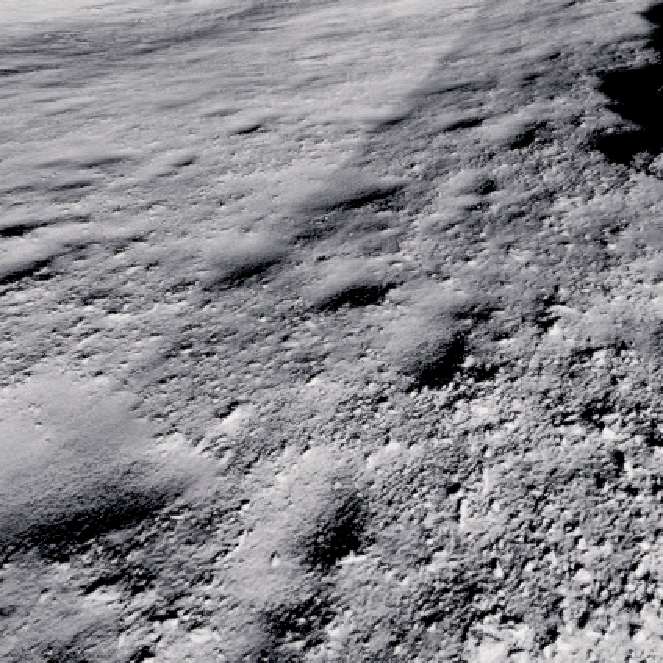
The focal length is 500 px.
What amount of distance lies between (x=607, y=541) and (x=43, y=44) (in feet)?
59.7

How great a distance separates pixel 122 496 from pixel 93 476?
10.4 inches

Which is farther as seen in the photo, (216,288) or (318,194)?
(318,194)

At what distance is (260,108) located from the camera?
8442mm

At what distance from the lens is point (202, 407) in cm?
342

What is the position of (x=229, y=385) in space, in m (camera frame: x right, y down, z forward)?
(-0.70, 0.36, 3.55)

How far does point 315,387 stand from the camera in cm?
342

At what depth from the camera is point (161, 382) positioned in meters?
3.67

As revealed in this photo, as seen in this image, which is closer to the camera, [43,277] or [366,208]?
[43,277]

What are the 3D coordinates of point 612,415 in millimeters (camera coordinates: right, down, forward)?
(1724, 505, 3038)

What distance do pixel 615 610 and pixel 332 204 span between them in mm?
4530

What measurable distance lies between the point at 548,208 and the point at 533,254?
0.89m

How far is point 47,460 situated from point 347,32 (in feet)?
42.5

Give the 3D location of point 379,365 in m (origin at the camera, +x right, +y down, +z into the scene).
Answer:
(0.34, 0.22, 3.51)

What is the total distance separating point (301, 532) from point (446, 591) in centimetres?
78

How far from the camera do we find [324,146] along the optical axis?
7033 mm

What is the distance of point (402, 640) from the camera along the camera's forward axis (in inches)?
92.2

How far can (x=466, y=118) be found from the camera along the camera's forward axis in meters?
7.07

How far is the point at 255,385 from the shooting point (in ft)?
11.5

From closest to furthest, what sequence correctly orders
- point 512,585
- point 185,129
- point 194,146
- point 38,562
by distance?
point 512,585 → point 38,562 → point 194,146 → point 185,129

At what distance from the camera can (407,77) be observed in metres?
9.25

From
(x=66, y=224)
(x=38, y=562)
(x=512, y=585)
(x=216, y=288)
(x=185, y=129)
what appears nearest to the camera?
(x=512, y=585)

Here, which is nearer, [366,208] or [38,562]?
[38,562]
